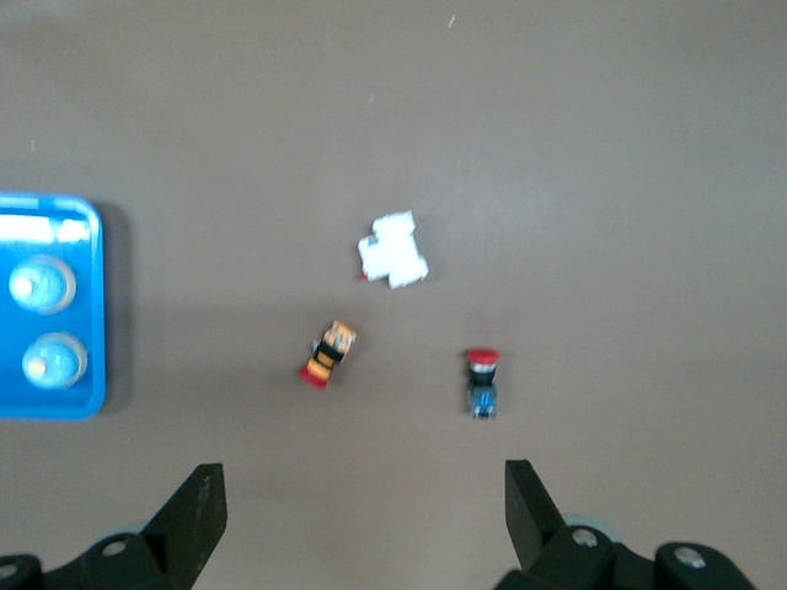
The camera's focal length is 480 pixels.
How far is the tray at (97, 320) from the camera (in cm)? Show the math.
Actual span ≈ 26.5 cm
Edge pixels: (53, 194), (53, 419)
Apparent span = 419 − 194 = 225 px
Depth = focal length × actual span ÷ apparent span = 480 × 26.5 ÷ 225 = 56.5 cm
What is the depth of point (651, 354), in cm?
58.9
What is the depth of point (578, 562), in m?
0.096
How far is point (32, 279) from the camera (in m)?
0.533
